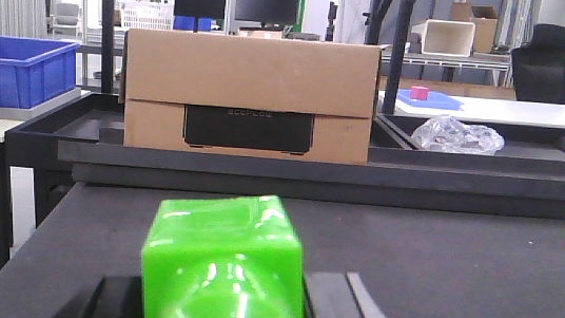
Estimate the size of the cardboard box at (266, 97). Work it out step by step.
True size ≈ 44.9 cm
Opposite edges: (126, 87), (373, 106)
Size in the image = √((373 - 126)² + (106 - 87)²) = 248 px
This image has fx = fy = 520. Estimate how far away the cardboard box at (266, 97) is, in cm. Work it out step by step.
Distance = focal length · true size / size in the image = 520 · 44.9 / 248 = 94.1 cm
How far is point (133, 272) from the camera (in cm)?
67.5
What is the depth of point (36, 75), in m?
1.543
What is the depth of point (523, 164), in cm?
119.3
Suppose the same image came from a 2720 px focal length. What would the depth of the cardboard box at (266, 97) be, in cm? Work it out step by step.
Distance = focal length · true size / size in the image = 2720 · 44.9 / 248 = 492.5 cm
